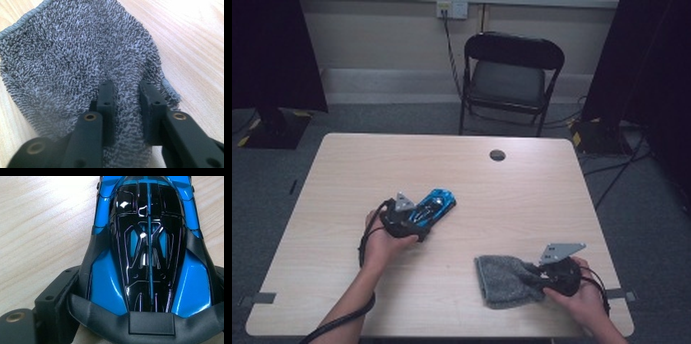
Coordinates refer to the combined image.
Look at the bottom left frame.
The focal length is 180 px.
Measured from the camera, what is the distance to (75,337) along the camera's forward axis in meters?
0.097

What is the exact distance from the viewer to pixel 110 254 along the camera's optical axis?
0.261 feet

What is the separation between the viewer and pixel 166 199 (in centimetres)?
8.5

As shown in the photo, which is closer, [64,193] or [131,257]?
[131,257]

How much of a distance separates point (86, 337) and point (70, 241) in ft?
0.220

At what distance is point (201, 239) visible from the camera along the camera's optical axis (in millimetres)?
82

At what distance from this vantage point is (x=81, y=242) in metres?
0.131

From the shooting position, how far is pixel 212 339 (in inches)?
3.53

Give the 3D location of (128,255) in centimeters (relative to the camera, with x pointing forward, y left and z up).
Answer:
(7.6, -0.7, 0.2)

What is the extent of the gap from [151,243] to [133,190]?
3.0 centimetres

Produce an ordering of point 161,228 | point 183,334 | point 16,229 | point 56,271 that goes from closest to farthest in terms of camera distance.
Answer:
point 183,334
point 161,228
point 56,271
point 16,229

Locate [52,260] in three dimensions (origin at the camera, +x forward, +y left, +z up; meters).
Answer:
(0.124, 0.040, 0.000)

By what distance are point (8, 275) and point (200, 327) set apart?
11.6cm

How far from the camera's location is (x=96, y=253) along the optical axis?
81 mm

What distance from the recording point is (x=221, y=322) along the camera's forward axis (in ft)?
0.192

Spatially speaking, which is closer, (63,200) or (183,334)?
(183,334)

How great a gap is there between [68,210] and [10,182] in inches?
2.76

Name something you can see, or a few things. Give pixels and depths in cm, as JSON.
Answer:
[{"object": "blue toy car", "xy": [149, 249], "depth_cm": 7.5}]
